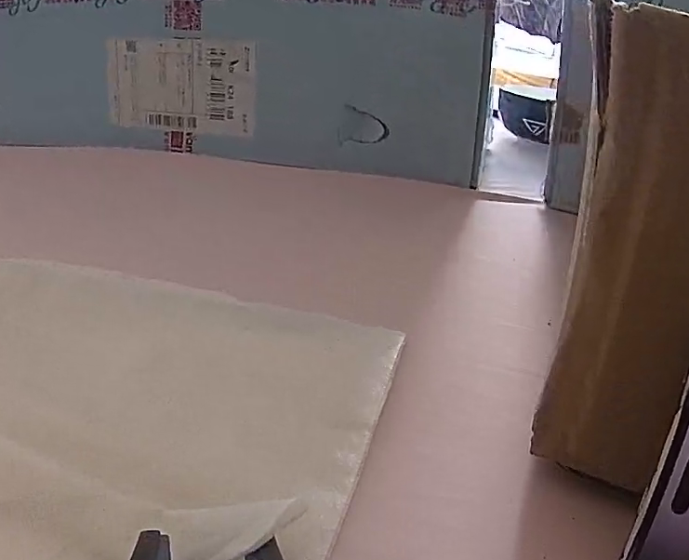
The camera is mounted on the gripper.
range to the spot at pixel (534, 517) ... 194 mm
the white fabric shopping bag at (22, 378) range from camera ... 231 mm
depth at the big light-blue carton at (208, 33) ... 501 mm
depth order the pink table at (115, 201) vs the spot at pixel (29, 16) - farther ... The spot at pixel (29, 16)
